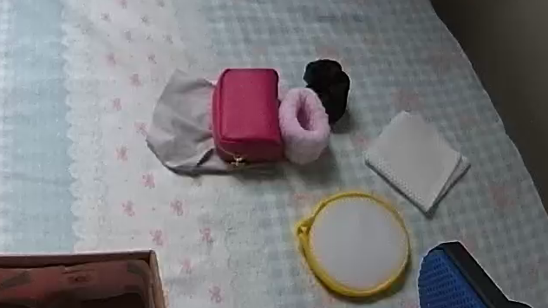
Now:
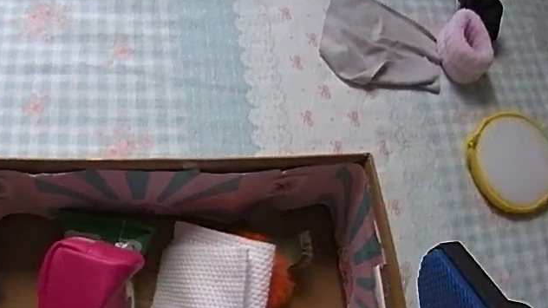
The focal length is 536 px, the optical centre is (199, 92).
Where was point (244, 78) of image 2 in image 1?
[69, 171]
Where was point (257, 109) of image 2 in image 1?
[79, 201]
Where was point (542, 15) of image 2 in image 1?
[408, 82]
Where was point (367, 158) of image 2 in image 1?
[150, 254]
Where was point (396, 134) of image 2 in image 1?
[222, 221]
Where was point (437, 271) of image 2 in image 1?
on the gripper
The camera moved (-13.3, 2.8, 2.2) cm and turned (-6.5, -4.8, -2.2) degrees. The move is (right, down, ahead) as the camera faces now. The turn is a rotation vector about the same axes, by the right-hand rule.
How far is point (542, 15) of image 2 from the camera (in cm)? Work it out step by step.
In image 1: (408, 82)
Lens distortion: too large to triangulate
Depth by eye ≈ 60.2 cm
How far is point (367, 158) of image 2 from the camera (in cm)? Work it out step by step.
In image 1: (150, 254)
Lens distortion: too large to triangulate
Depth by eye ≈ 38.4 cm
